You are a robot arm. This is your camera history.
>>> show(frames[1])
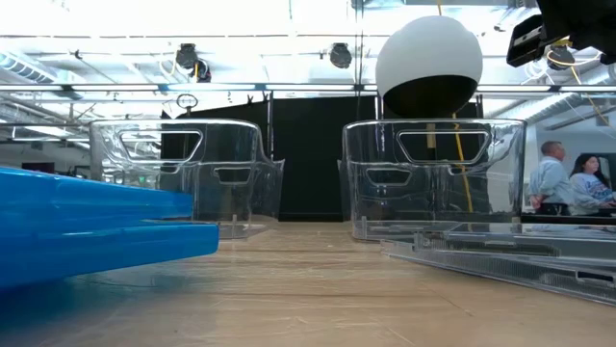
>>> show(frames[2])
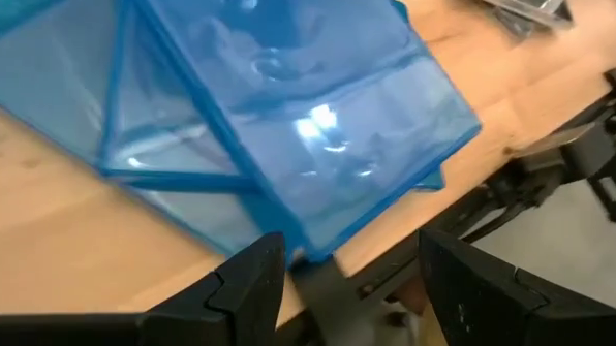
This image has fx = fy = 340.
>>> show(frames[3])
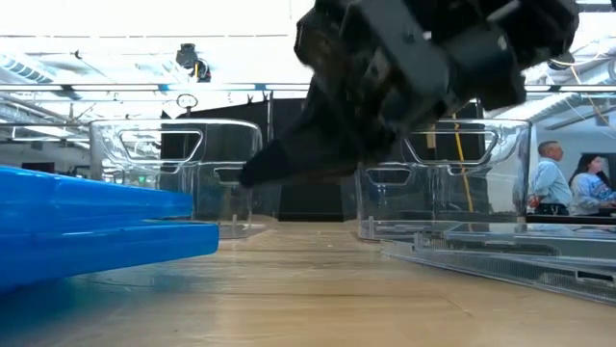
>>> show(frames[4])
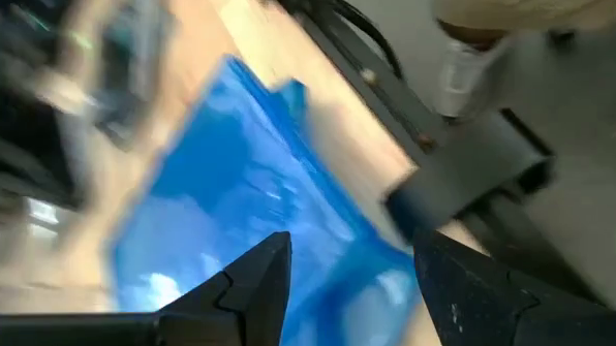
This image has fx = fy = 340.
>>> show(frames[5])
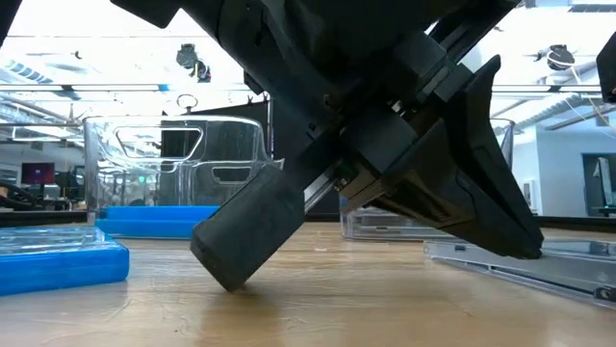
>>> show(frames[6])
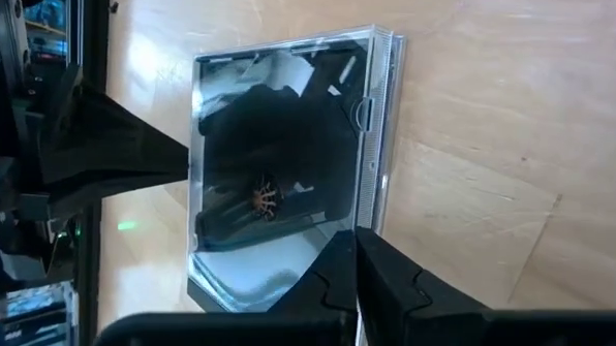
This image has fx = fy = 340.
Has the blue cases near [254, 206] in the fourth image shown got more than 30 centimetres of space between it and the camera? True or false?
False
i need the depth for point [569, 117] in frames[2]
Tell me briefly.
Maybe 30.8 centimetres.
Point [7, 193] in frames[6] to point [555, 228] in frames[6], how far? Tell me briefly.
Roughly 18.8 centimetres.
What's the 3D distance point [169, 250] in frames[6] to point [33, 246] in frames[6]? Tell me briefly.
Looks like 7.9 centimetres.
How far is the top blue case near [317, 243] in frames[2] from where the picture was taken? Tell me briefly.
Close to 13.5 centimetres.
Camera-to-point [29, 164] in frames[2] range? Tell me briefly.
Depth: 14.0 centimetres.
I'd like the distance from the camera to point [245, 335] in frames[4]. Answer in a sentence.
Point [245, 335] in frames[4] sits about 6.2 centimetres away.
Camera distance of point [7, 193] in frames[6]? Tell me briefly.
Maybe 14.0 centimetres.
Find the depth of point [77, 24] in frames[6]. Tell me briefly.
Roughly 31.6 centimetres from the viewpoint.
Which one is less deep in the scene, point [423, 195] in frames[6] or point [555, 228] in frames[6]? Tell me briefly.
Point [555, 228] in frames[6], by the look of it.
